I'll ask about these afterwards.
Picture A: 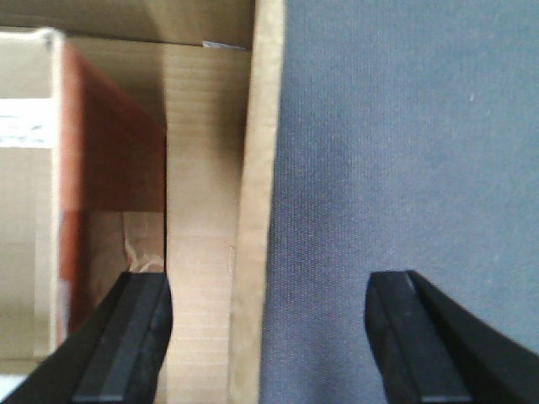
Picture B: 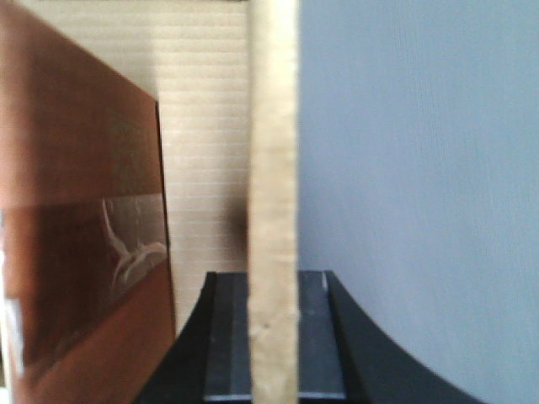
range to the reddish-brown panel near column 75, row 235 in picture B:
12.4 centimetres.
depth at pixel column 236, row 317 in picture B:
9.3 centimetres.
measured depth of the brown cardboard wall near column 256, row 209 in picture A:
8.2 centimetres.
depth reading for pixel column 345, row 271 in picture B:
33.7 centimetres.
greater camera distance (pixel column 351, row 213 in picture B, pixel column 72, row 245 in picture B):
Pixel column 351, row 213 in picture B.
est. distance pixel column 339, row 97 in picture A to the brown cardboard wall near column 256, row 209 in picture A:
22.9 centimetres.
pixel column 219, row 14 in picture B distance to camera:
25.2 centimetres.
